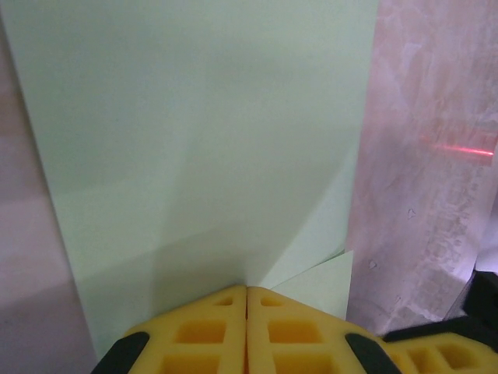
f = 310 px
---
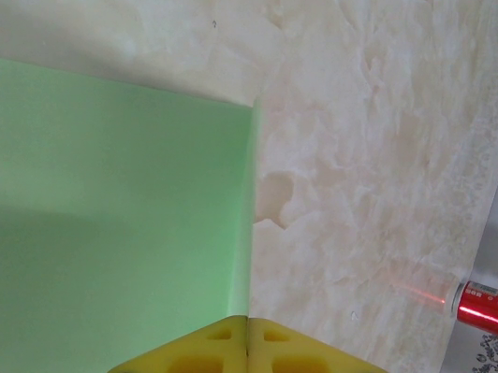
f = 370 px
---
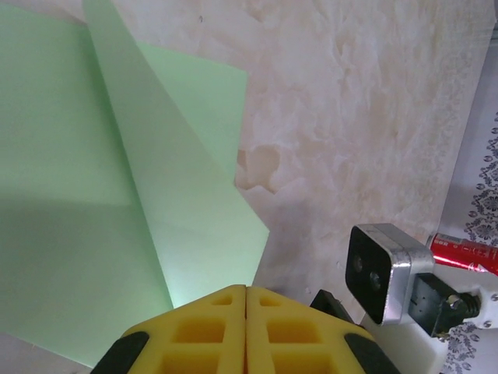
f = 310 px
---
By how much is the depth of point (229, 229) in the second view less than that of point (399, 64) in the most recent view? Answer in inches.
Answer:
5.2 inches
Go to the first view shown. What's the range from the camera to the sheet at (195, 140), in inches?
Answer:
2.7 inches
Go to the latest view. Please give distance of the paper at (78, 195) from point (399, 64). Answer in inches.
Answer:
12.0 inches
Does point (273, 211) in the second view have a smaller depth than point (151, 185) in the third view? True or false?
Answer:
false
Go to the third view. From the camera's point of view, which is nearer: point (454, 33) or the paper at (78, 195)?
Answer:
the paper at (78, 195)
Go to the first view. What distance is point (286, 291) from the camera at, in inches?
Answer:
4.4 inches
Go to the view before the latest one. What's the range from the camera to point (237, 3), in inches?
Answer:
5.5 inches
